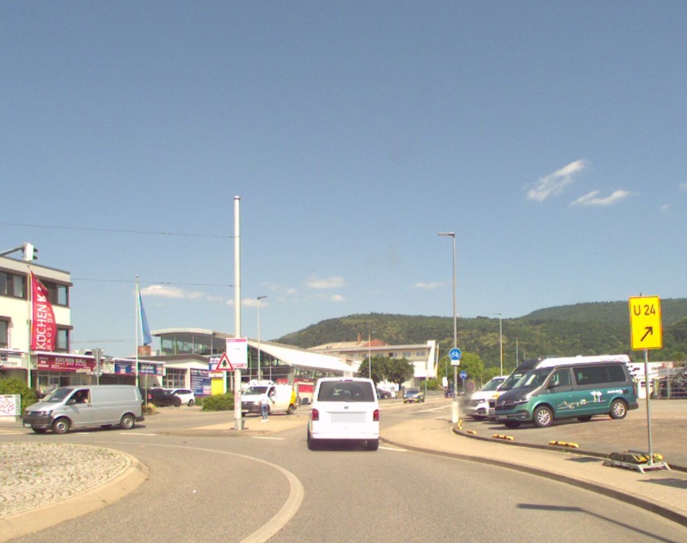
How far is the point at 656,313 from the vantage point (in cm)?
972

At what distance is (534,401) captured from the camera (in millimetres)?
17145

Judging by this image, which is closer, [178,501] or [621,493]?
[178,501]

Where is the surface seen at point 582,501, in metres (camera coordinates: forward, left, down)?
(7.32, -3.32, 3.11)

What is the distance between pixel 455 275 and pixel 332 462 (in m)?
17.9

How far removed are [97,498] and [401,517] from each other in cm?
390

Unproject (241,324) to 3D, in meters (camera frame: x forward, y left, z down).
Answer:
(23.32, 4.19, 2.22)

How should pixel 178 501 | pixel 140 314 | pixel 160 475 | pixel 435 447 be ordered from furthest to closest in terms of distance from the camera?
pixel 140 314
pixel 435 447
pixel 160 475
pixel 178 501

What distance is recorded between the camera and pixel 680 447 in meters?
10.7

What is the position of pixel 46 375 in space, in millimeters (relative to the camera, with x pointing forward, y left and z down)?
(41566, 21954, 7627)

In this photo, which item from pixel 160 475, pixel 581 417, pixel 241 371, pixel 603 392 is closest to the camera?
pixel 160 475

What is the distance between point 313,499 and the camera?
7436 millimetres

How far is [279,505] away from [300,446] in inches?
351

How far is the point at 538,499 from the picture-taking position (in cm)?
752

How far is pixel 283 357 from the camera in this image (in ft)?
240

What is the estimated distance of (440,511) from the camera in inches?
264

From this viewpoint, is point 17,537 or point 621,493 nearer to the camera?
point 17,537

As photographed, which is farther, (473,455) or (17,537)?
(473,455)

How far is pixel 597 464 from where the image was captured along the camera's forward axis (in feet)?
33.3

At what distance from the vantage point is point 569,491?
8.07 m

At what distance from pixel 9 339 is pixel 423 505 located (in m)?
41.9

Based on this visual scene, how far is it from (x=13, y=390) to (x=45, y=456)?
21859 millimetres

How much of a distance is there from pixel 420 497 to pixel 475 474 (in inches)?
106
